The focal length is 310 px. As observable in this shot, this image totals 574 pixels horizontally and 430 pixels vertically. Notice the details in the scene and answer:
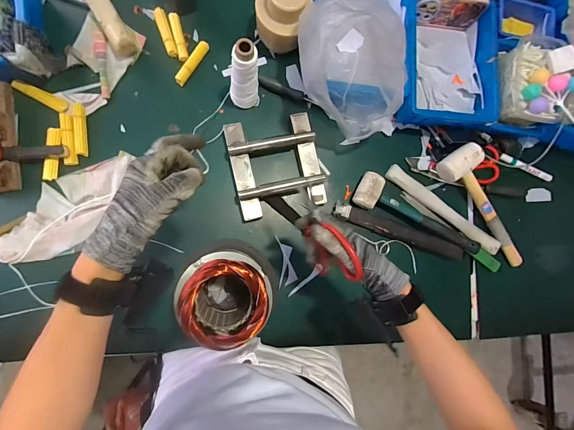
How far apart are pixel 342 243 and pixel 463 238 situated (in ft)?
1.251

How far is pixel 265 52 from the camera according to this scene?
66.3cm

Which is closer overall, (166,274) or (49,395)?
(49,395)

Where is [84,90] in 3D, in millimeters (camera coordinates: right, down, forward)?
(-391, -241, 603)

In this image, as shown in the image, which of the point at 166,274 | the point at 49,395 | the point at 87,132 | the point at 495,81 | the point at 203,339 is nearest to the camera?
the point at 49,395

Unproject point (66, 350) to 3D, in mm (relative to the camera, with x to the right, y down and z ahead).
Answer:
(-194, 119, 274)

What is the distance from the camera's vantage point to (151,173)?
30.8 centimetres

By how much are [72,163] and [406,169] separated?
2.199 feet

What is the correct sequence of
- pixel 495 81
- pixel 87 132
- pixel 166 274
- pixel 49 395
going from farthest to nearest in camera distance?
pixel 495 81
pixel 87 132
pixel 166 274
pixel 49 395

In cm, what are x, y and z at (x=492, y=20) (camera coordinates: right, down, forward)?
(44.1, -41.9, 66.9)

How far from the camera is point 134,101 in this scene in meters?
0.622

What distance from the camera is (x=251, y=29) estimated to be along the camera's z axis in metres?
0.669

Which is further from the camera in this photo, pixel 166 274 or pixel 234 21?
pixel 234 21

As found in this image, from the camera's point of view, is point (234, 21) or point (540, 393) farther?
point (540, 393)

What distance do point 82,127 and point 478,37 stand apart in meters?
0.851

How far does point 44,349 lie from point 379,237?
56.8 cm

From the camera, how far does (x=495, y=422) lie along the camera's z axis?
1.130ft

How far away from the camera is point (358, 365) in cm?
142.5

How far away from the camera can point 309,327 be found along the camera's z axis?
2.106 feet

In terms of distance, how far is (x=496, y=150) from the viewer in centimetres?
70.3

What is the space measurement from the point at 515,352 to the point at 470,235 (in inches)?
49.82

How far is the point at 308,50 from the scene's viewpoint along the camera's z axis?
20.54 inches

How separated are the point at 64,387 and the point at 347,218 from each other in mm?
511
